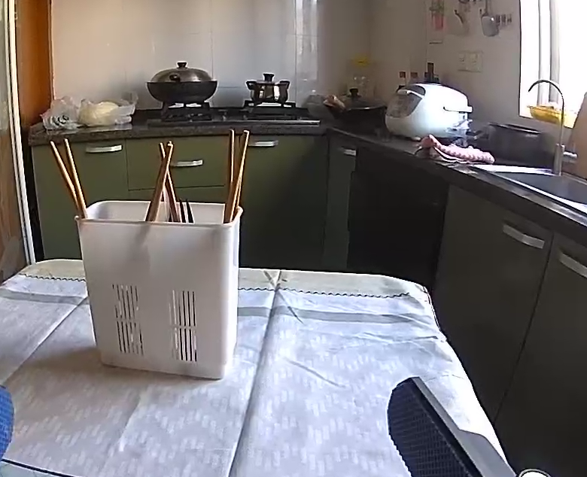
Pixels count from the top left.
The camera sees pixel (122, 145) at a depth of 5.8 feet.
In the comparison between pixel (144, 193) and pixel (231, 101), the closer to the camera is pixel (144, 193).
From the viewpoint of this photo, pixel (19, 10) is 5.0 feet away.
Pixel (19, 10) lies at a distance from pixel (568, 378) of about 7.3 feet.
